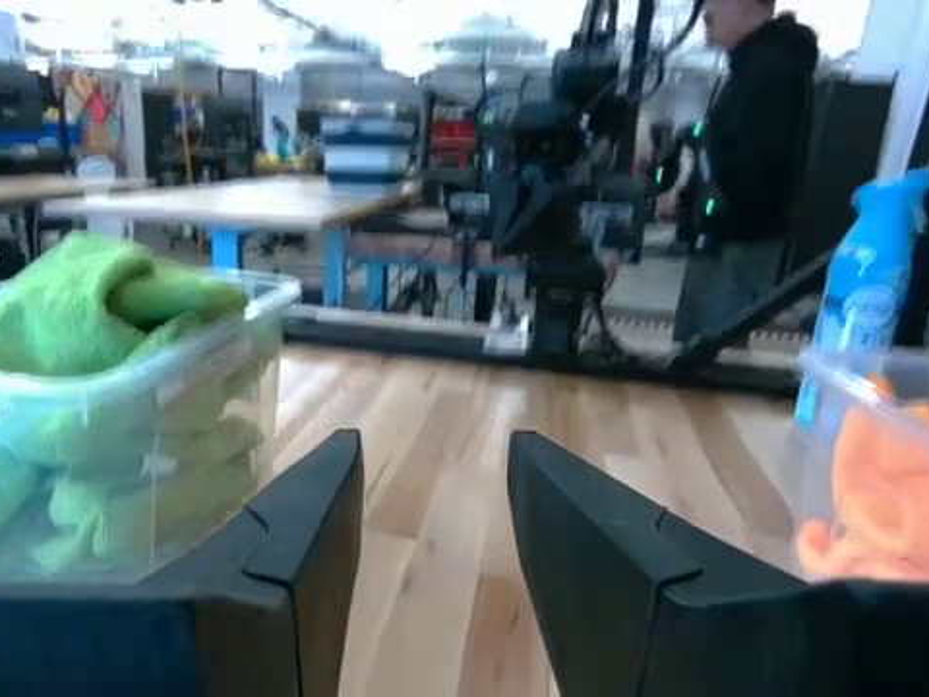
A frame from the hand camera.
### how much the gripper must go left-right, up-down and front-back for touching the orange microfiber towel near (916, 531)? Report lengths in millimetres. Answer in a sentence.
Go 222 millimetres to the right, 110 millimetres down and 133 millimetres forward.

